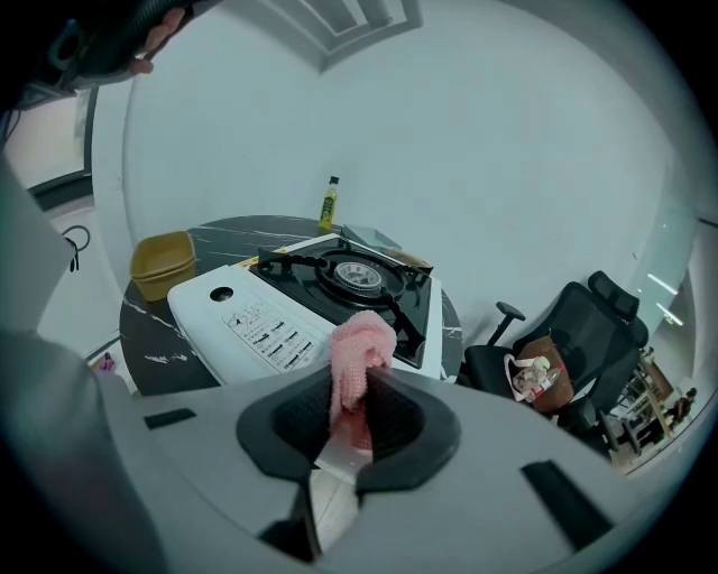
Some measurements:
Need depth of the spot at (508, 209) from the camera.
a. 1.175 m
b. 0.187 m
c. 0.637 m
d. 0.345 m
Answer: c
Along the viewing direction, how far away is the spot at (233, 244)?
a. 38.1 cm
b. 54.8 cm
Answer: a
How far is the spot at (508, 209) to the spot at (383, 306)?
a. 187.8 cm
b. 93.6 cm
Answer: b
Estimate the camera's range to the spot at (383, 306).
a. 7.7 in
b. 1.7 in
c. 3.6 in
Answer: a
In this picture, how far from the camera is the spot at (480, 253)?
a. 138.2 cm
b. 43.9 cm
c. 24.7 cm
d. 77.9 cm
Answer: d
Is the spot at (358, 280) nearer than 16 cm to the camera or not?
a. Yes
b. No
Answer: b
